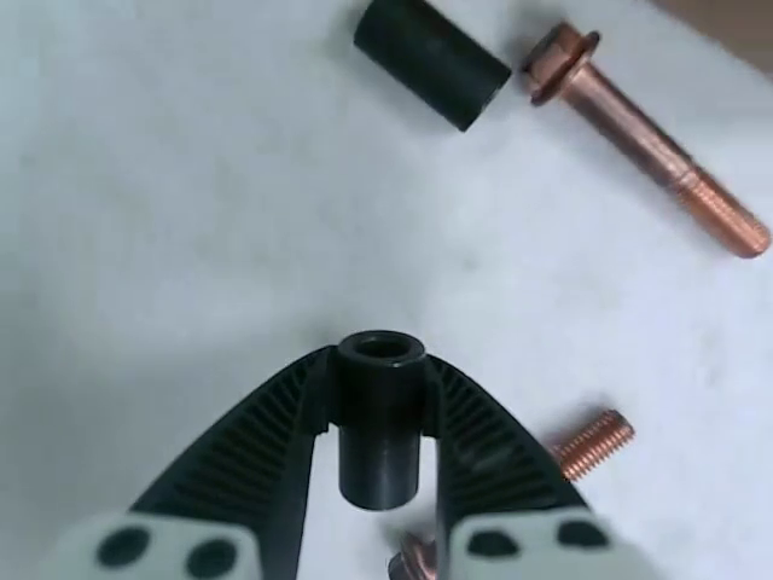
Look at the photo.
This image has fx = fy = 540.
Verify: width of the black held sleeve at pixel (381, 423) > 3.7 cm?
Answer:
Nope
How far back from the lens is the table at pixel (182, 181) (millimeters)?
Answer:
142 mm
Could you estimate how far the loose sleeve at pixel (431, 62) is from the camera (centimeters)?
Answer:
12.3 cm
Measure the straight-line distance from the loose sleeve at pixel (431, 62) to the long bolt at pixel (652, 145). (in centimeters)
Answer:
5.5 cm
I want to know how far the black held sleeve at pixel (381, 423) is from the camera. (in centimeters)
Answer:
12.2 cm
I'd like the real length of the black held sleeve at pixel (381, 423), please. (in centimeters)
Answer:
4.2 cm
